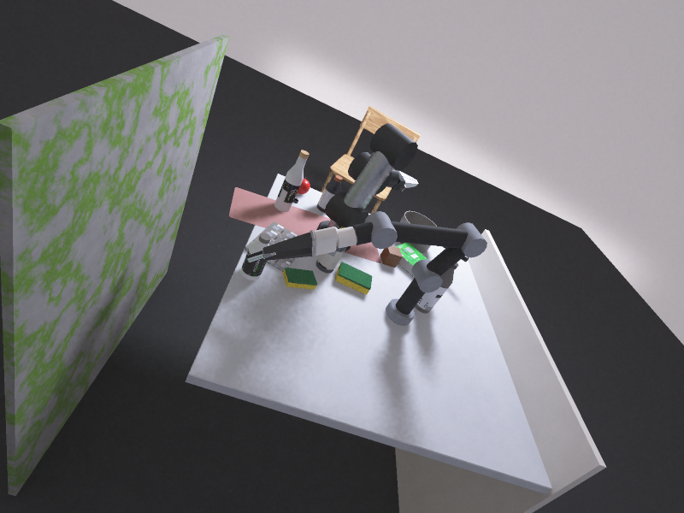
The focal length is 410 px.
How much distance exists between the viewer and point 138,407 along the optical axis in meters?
1.482

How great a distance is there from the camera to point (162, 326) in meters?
1.786

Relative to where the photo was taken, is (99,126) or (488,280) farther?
(488,280)

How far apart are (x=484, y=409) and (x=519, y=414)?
133 mm

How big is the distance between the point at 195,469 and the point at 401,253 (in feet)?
3.476

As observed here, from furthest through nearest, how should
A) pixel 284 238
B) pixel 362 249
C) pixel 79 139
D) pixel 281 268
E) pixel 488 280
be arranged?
pixel 488 280 > pixel 362 249 > pixel 284 238 > pixel 281 268 > pixel 79 139

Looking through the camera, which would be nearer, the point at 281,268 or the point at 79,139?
the point at 79,139

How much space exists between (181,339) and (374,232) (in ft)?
3.834

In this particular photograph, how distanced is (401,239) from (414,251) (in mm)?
560

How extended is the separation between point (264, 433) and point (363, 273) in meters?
0.797

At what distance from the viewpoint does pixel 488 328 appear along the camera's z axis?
1478 millimetres

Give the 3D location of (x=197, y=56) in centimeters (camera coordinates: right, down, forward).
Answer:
(-41.8, -58.2, 118.0)

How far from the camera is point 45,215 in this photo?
0.718 metres

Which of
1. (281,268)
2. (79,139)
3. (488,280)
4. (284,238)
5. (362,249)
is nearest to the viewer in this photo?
(79,139)

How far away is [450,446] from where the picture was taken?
3.229 feet

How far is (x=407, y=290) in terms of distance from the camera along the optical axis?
1.234 m

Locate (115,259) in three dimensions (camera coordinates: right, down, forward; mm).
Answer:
(-660, 9, 1186)

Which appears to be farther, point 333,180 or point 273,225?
point 333,180

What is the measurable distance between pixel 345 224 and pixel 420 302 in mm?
361

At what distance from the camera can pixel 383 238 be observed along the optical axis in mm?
1035

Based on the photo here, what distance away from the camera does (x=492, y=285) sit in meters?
1.598

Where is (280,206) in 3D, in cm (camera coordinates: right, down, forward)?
(-22.4, -18.1, 147.0)

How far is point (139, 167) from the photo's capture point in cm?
107.7
